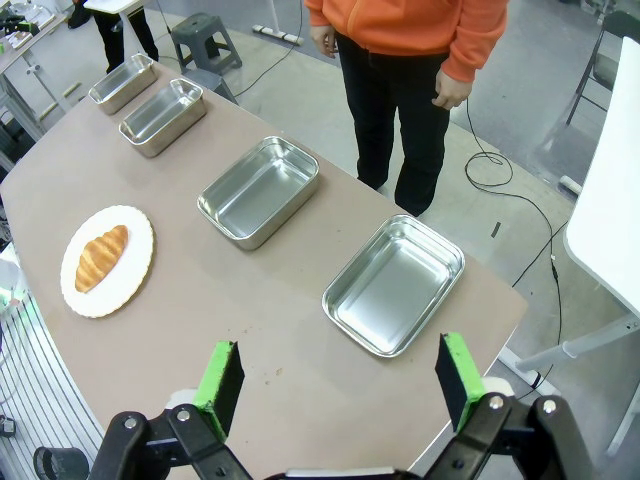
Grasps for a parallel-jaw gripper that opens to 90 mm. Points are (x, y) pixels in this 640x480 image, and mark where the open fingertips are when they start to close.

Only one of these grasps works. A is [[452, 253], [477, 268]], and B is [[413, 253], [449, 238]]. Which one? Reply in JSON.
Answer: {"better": "B", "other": "finger_hits_object"}

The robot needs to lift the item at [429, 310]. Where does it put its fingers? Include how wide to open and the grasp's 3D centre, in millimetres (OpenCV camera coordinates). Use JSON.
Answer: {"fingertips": [[414, 306], [443, 324]], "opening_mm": 48, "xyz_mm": [148, 93, 475]}

